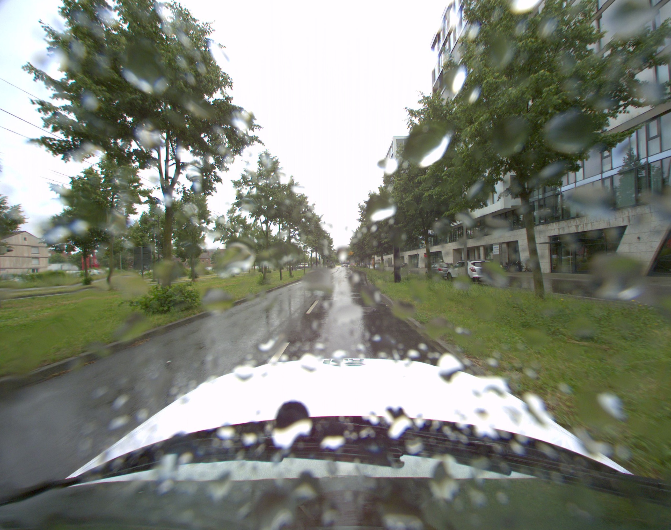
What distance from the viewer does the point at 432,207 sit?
17241 mm

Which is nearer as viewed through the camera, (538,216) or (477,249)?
(538,216)

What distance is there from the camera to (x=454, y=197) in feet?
29.9

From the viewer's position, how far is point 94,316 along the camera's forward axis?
24.7 ft

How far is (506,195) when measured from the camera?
782cm

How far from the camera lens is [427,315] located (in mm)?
6764

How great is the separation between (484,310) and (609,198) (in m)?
20.9

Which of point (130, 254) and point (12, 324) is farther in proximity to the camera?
point (130, 254)

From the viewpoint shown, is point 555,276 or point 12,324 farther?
point 555,276

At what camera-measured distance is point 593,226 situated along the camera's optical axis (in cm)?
1914

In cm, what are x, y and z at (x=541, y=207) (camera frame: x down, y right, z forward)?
(-533, 1947, 2424)

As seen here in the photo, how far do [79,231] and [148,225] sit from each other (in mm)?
10801

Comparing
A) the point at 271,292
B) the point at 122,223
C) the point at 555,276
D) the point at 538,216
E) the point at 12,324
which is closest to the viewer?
the point at 12,324

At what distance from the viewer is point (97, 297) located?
1313cm

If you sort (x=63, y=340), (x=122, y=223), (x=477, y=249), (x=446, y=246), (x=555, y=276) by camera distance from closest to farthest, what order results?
1. (x=63, y=340)
2. (x=555, y=276)
3. (x=122, y=223)
4. (x=477, y=249)
5. (x=446, y=246)

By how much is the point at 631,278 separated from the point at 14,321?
1078 inches

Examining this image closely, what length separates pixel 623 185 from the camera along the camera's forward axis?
1761cm

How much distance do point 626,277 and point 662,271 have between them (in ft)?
6.30

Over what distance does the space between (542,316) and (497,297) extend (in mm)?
2933

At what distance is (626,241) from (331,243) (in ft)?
178

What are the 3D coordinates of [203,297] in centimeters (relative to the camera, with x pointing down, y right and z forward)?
(117, -482, 887)

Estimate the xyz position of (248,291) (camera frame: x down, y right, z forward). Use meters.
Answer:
(1.42, -4.68, 12.86)

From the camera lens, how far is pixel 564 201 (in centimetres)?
2233
